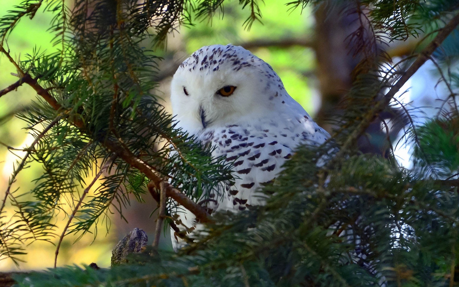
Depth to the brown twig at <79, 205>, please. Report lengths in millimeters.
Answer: approximately 570mm
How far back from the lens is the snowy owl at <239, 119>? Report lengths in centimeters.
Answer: approximately 79.6cm
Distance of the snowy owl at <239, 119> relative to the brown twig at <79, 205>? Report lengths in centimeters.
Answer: approximately 28.9cm
